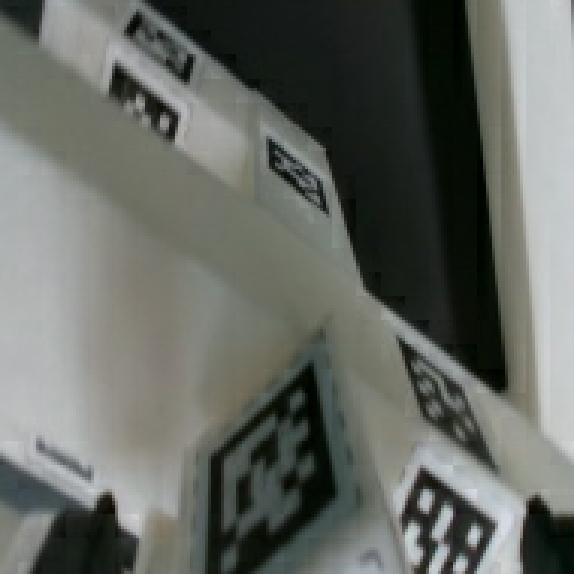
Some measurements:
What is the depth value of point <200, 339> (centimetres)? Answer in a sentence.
Its depth is about 8.6 cm.
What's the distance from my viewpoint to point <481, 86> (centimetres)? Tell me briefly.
Roughly 17.2 cm.
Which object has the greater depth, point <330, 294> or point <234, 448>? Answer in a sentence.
It would be point <330, 294>.
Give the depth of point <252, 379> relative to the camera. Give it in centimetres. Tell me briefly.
8.8 cm or so.
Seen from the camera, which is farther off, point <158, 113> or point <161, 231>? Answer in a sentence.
Point <158, 113>, it's more distant.
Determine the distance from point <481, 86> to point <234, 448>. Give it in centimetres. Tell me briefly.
Just about 13.6 cm.
